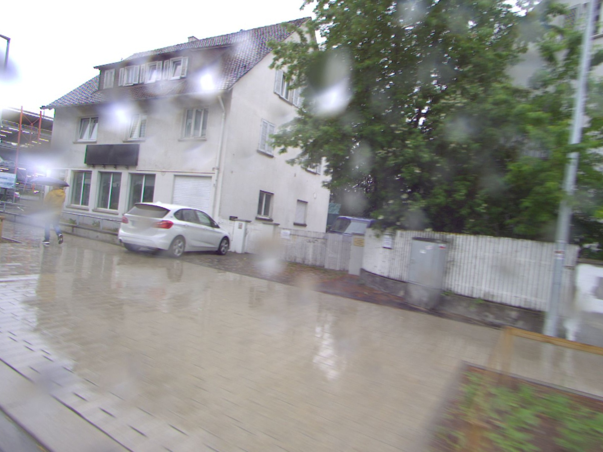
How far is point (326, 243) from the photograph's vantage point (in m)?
13.0

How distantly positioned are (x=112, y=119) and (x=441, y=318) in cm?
1971

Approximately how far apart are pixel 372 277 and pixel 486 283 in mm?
3333

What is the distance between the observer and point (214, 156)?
52.9 ft

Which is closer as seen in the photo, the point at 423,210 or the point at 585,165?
the point at 585,165

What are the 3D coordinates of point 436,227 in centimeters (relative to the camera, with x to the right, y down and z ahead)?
(330, 3, 894)

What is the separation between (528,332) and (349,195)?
78.2 ft

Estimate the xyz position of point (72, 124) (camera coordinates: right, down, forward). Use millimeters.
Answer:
(-13222, -5687, 22385)

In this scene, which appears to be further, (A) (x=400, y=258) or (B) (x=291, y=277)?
(B) (x=291, y=277)

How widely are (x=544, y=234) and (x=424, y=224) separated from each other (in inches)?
98.7

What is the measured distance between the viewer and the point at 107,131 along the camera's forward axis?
2049 centimetres

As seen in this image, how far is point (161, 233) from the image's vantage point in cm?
1080

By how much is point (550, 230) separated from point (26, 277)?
9.47 meters

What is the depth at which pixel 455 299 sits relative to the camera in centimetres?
737

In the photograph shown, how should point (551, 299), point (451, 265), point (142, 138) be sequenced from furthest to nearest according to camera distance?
point (142, 138) > point (451, 265) > point (551, 299)

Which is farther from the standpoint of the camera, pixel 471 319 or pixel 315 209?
pixel 315 209

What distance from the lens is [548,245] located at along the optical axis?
6.38 metres

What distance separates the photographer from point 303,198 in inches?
835

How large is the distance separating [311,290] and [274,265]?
158 inches

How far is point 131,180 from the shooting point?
19363mm

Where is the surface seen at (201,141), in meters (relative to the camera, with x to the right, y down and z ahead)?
(-4.36, -3.56, 16.59)

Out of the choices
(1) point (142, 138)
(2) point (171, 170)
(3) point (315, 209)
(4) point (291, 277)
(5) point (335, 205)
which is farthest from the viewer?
(5) point (335, 205)

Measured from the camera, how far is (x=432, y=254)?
7591 millimetres
